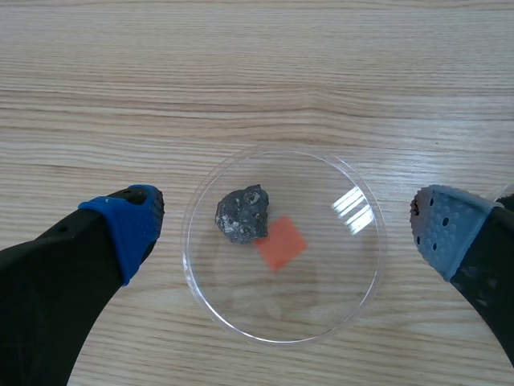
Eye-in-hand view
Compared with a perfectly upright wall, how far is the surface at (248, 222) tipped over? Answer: Approximately 81 degrees
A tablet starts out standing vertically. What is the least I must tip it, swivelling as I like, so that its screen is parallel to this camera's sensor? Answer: Approximately 72 degrees
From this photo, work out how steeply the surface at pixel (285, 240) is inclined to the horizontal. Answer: Approximately 1 degree
